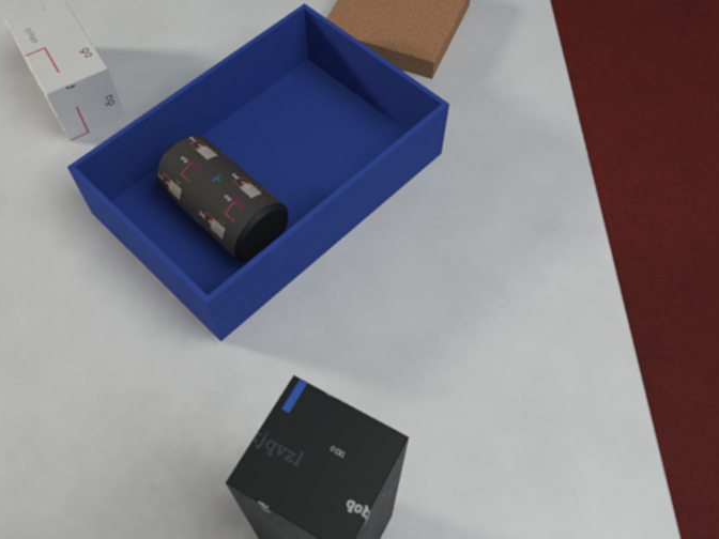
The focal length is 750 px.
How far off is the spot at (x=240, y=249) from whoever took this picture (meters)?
0.666 m.
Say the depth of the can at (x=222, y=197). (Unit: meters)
0.666 m.
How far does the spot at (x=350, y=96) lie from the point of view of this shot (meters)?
0.811 m.
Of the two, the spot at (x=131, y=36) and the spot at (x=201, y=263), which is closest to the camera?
The spot at (x=201, y=263).
